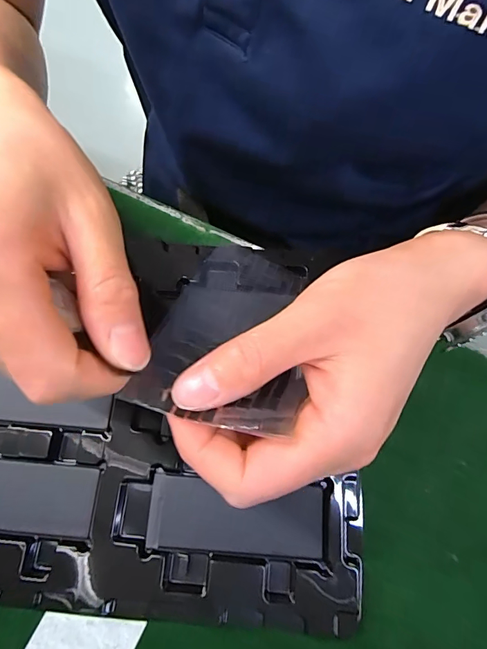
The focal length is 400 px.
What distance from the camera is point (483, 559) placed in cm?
22.2

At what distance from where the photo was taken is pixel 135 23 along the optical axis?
0.197 meters

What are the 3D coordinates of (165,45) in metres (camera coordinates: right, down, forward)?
(-0.039, -0.139, 0.201)

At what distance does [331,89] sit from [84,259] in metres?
0.131

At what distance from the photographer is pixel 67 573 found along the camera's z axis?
217 millimetres

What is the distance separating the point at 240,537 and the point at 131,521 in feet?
0.198

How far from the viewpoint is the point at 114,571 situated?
0.216m

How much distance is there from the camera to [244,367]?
13.7 centimetres

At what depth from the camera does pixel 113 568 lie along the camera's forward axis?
0.216m

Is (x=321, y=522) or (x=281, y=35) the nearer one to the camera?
(x=281, y=35)

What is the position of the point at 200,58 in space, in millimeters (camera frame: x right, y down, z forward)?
(-21, -132, 201)

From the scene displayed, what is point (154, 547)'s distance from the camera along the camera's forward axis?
219 mm

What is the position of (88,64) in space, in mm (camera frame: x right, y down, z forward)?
(-212, -358, 556)

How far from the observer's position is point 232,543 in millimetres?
221

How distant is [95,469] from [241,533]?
0.090m

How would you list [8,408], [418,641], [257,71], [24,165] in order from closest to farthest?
[24,165] < [257,71] < [418,641] < [8,408]

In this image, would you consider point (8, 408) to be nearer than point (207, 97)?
No

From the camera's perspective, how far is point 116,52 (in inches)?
22.36

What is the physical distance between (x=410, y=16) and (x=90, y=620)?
31.0 cm

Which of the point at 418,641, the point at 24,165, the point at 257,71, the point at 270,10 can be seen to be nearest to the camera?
the point at 24,165

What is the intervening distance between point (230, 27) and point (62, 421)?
0.230 m

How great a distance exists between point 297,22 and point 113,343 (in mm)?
150

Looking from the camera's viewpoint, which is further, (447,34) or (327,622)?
(327,622)
